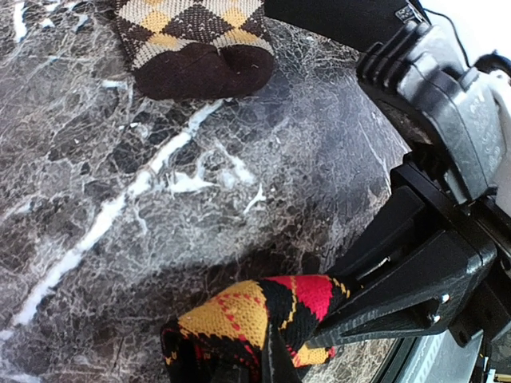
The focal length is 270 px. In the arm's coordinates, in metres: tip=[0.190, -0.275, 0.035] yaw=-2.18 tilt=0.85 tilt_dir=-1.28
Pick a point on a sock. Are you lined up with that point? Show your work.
Sock: at (204, 49)
Where the gripper would land, going straight down: (221, 322)
Error right in the image ~ -0.020 m
Error up in the image ~ 0.121 m
Image right, in the arm's axes = (cos(yaw), sin(yaw)) = (cos(-2.18), sin(-2.18)) = (-0.572, -0.820)
Image up, in the arm's axes = (-sin(yaw), cos(yaw)) = (0.820, -0.572)
Move = error right * image right + error up * image up = -0.020 * (-0.572, -0.820) + 0.121 * (0.820, -0.572) = (0.111, -0.053) m
Goal = tip + move = (0.190, -0.275) + (0.111, -0.053) = (0.301, -0.328) m
Length of the move = sqrt(0.111**2 + (-0.053)**2) = 0.123 m
Lined up (within 0.02 m)? 0.123 >= 0.02, so no
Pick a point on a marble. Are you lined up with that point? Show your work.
Marble: at (121, 237)
Where the gripper would land, going straight down: (221, 322)
Error right in the image ~ -0.044 m
Error up in the image ~ 0.037 m
Image right, in the arm's axes = (cos(yaw), sin(yaw)) = (cos(-2.18), sin(-2.18)) = (-0.572, -0.820)
Image up, in the arm's axes = (-sin(yaw), cos(yaw)) = (0.820, -0.572)
Move = error right * image right + error up * image up = -0.044 * (-0.572, -0.820) + 0.037 * (0.820, -0.572) = (0.056, 0.015) m
Goal = tip + move = (0.190, -0.275) + (0.056, 0.015) = (0.246, -0.260) m
Length of the move = sqrt(0.056**2 + 0.015**2) = 0.058 m
Lined up (within 0.02 m)? 0.058 >= 0.02, so no
